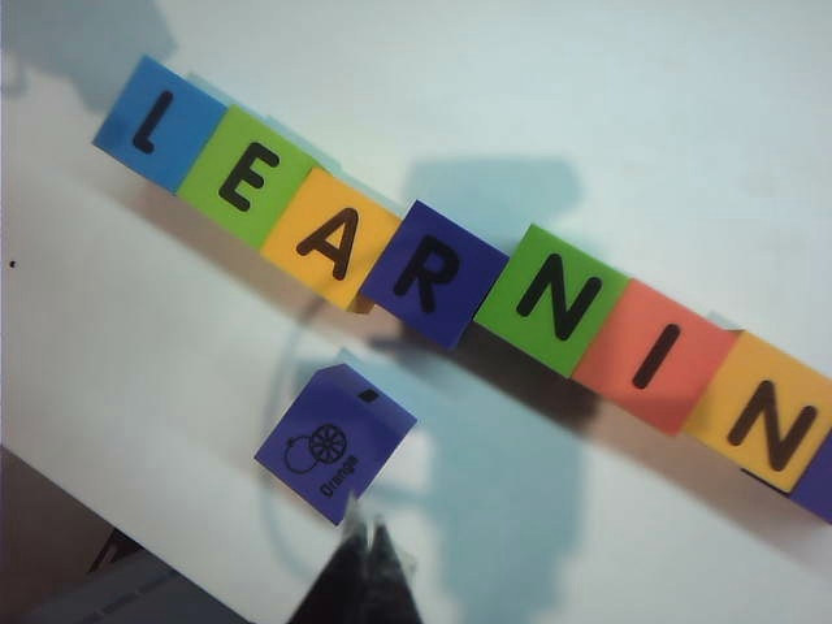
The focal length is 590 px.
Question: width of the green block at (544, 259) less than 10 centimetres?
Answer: Yes

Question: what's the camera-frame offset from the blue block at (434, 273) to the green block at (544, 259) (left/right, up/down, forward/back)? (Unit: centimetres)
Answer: 4.9 centimetres to the right, then 0.6 centimetres up, then 0.6 centimetres back

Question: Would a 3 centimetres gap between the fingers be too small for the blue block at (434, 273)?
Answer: Yes

